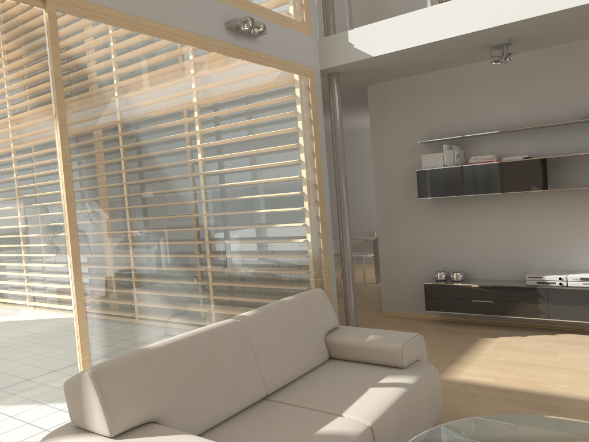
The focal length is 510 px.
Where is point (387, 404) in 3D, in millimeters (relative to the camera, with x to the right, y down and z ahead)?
(464, 909, 2531)

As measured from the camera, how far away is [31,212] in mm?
2689

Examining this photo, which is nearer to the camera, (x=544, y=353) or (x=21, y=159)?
(x=21, y=159)

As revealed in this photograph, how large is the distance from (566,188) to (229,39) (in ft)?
10.5

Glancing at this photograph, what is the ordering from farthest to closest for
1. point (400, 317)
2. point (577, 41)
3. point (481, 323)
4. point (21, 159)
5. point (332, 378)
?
point (400, 317) > point (481, 323) > point (577, 41) > point (332, 378) > point (21, 159)

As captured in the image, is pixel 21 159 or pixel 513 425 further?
pixel 21 159

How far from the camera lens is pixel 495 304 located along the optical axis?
5015mm

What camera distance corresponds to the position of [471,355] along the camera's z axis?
14.4 ft

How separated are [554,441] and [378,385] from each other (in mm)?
884

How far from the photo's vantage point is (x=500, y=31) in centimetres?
422

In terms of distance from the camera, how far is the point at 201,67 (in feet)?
12.2

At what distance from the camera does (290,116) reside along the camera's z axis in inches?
181

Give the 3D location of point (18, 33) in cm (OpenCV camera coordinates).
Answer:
(-144, -98, 267)

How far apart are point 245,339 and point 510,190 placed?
328 cm

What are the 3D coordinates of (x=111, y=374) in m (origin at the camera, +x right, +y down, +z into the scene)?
(-0.75, 0.63, 2.09)

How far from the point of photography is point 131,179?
3.18 metres

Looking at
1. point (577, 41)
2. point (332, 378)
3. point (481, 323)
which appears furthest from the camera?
point (481, 323)

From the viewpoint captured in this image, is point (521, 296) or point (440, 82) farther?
point (440, 82)

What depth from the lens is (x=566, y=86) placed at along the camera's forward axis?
188 inches

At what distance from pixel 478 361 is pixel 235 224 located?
2307 millimetres

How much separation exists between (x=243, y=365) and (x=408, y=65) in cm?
367

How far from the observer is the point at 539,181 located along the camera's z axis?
4696mm

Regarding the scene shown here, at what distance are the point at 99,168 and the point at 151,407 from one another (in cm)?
149
